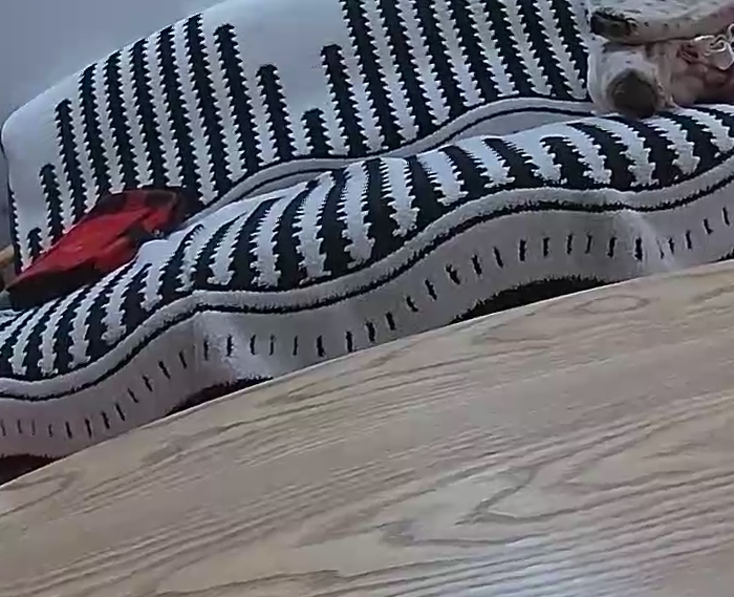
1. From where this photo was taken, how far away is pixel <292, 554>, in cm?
About 28.3 cm.
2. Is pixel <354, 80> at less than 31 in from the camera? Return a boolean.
False
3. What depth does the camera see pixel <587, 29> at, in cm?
About 125.2 cm.
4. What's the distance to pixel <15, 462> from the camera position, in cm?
About 91.3 cm.
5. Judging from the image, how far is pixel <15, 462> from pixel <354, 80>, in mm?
About 947 mm.
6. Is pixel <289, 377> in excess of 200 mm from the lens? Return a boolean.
True
